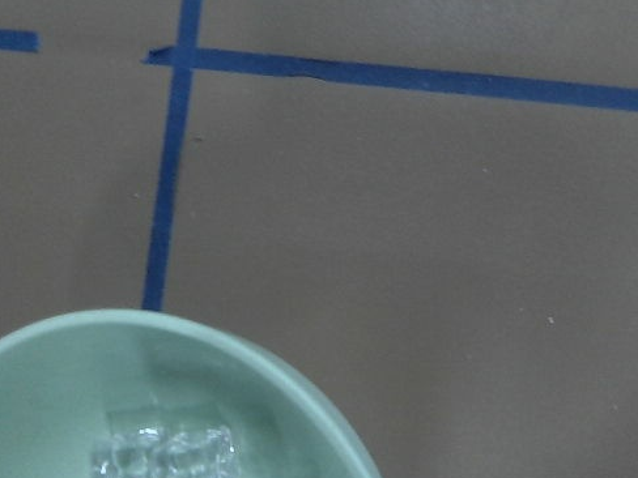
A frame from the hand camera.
Find the distance between point 50,247 and the camera.
a) 0.168 m b) 0.096 m c) 0.521 m d) 0.296 m

d

What is the depth value of point 373,282?
a) 0.131 m b) 0.276 m

b

Pick the farther one: point 72,405 or point 400,129.
a) point 400,129 b) point 72,405

a

Is point 422,222 less than 0.6 m out from the lens?
a) Yes b) No

a

